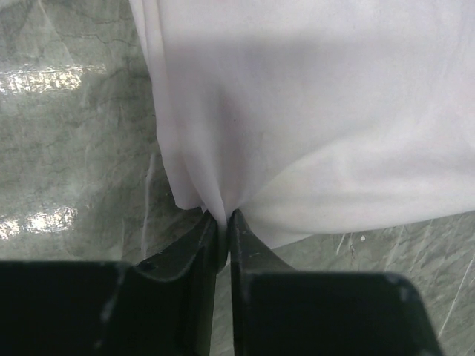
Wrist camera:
### From the tips of the fingers, how far is it to the white cloth seen at x=312, y=115?
6.9 cm

